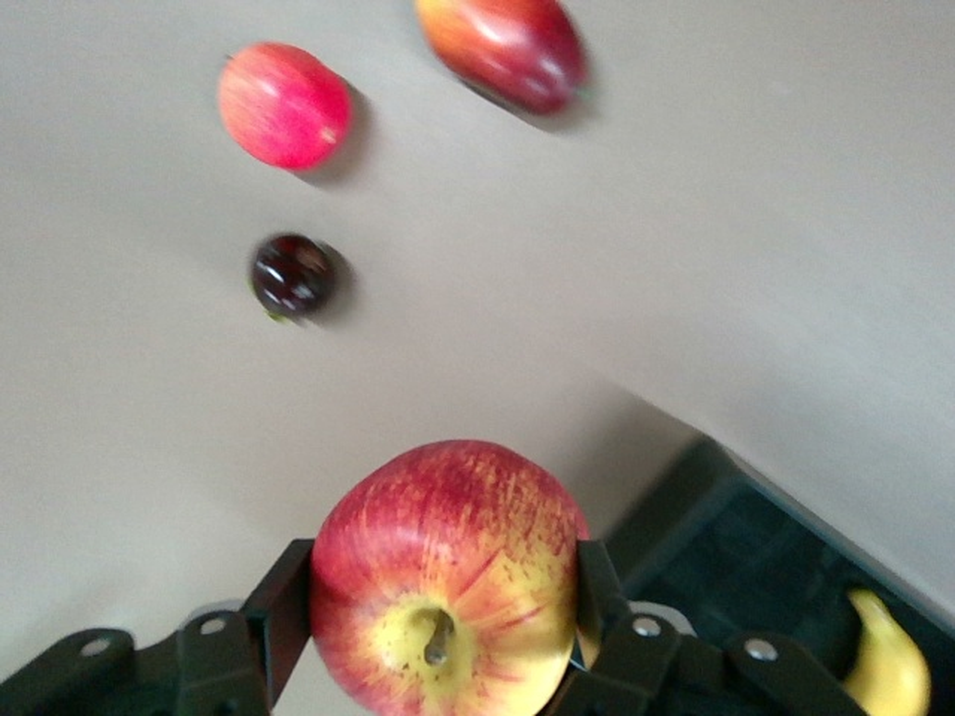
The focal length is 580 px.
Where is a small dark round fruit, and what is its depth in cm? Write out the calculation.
Position in the image: (294, 275)
Opposite edges: (274, 238), (309, 314)
Apparent size = √((309 − 274)² + (314 − 238)²) = 84 px
Actual size ≈ 5.6 cm
Depth = focal length × actual size ÷ apparent size = 580 × 5.6 ÷ 84 = 38.7 cm
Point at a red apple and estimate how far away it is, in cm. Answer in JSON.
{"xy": [281, 105], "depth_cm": 34.8}
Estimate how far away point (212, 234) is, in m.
0.446
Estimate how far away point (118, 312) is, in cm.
47.4
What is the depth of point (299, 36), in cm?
40.2
